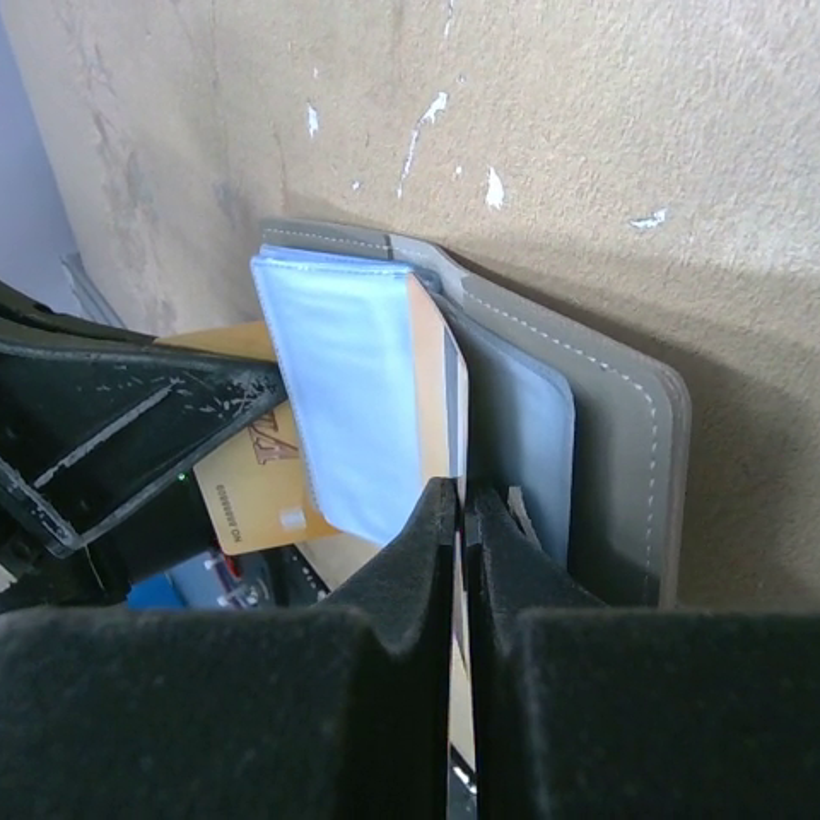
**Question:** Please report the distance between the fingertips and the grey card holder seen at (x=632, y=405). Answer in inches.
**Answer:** 2.0 in

